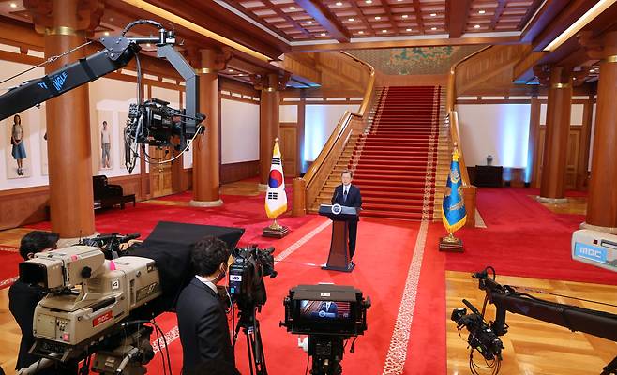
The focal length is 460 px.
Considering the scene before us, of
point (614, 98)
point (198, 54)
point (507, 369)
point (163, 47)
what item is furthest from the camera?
point (198, 54)

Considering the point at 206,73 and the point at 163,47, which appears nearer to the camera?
the point at 163,47

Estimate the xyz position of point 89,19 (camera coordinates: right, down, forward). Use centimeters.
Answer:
(-331, -254, 694)

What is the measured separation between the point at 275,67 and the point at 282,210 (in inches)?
276

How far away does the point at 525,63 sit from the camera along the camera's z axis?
46.4ft

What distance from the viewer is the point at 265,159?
15531 millimetres

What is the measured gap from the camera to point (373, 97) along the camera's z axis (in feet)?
54.3

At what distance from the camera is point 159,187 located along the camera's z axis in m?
13.4

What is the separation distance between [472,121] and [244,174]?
9098mm

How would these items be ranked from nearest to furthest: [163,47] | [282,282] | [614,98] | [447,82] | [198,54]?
[163,47]
[282,282]
[614,98]
[198,54]
[447,82]

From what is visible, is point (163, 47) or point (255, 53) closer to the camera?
point (163, 47)

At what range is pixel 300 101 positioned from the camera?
758 inches

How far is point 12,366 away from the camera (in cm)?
375

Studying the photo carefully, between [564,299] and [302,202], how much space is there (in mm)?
6163

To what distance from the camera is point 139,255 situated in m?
2.75

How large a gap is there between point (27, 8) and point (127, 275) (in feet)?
20.3

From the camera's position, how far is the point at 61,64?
6.87m

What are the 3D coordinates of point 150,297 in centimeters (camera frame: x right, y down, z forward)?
(-89, 62, 260)

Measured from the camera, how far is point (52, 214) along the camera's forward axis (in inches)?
284

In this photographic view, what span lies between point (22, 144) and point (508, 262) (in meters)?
9.02

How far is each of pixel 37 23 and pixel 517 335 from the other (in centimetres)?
756

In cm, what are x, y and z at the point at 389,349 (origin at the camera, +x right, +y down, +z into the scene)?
(72, 143, 407)

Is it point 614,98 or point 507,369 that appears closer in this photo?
point 507,369
